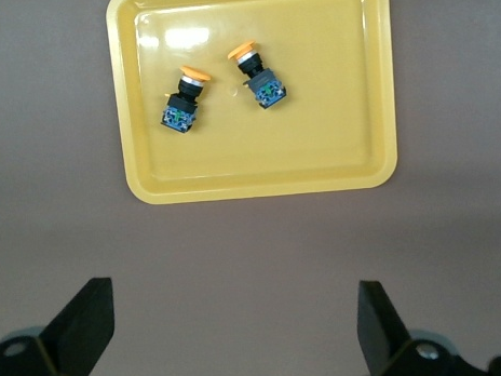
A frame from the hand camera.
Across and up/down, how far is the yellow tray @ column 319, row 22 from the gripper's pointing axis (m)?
right 0.079 meters, up 0.161 meters

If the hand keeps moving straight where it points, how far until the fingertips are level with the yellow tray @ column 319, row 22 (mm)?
roughly 374 millimeters

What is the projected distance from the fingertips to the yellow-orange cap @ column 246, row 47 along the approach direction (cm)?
roughly 34.5 centimeters

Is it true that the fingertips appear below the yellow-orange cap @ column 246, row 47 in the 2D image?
yes

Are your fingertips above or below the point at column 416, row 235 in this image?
below

